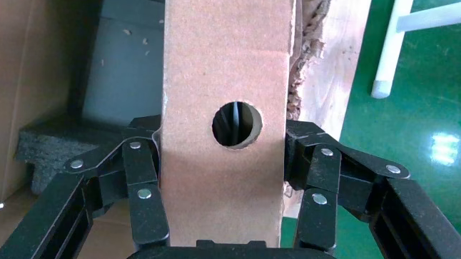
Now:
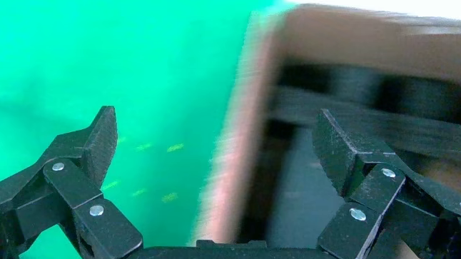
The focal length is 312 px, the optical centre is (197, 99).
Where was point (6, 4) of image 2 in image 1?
out of view
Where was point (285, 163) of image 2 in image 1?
[92, 43]
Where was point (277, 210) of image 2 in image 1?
[86, 88]
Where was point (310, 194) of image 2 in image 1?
[116, 71]
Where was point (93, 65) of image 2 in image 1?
out of view
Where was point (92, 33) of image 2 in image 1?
out of view
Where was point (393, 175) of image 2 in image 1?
on the gripper
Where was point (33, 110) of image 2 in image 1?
out of view
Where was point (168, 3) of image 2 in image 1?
out of view
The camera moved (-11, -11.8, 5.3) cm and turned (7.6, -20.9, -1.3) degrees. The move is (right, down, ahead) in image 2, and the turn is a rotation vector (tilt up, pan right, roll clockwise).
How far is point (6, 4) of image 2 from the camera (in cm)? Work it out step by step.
In image 1: out of view, so can't triangulate
Depth ≈ 57.2 cm
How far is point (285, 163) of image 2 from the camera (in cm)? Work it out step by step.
In image 1: (92, 43)
Lens distortion: small
Corrected for the turn = (92, 43) rotated by (-7.6, 20.9, 1.3) degrees = (211, 86)
Disparity in y = 86 − 163 = -77 px
Pixels from centre = 86 − 99 = -13 px
Depth = (focal length × move down − pixels from centre × move ahead) / disparity = (312 × (-11.8) − (-13) × 5.3) / (-77) = (-3681.6 − (-68.9)) / (-77) = -3612.7 / (-77) = 46.9 cm
